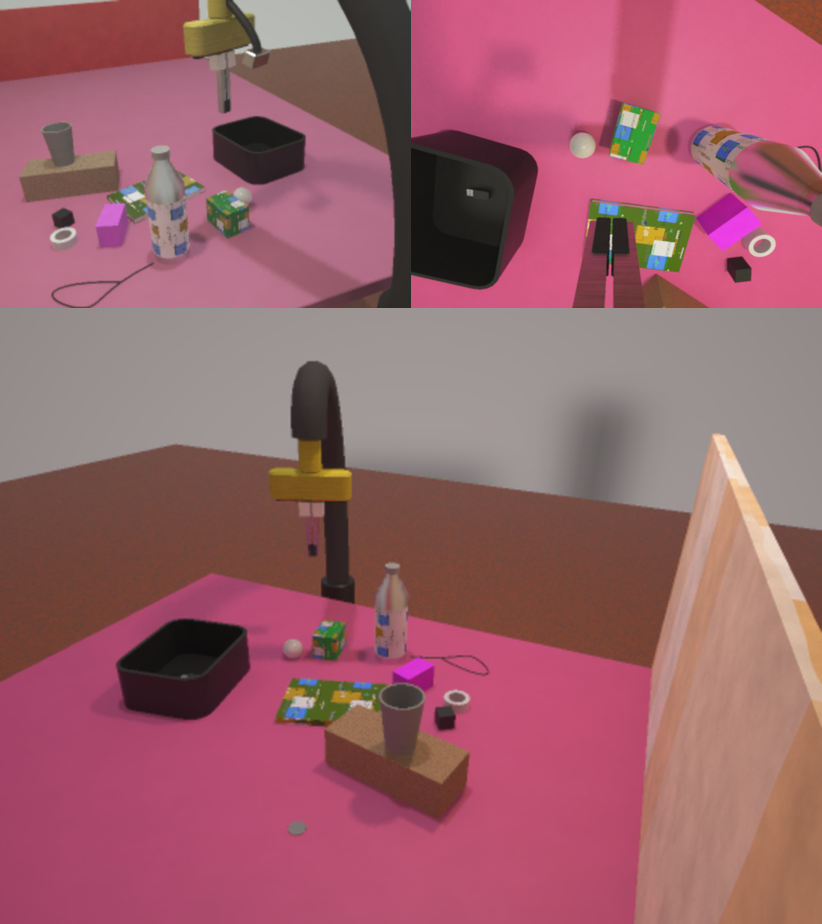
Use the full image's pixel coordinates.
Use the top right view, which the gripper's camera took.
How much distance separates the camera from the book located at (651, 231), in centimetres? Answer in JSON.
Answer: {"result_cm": 35.9}
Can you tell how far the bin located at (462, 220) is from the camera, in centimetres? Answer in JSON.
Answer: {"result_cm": 36.3}
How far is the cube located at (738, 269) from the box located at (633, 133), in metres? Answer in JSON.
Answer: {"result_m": 0.327}
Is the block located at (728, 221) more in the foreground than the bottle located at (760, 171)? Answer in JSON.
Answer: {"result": false}
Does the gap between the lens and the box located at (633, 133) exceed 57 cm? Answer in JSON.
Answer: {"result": false}
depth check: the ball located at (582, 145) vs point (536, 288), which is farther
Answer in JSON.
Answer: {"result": "point (536, 288)"}
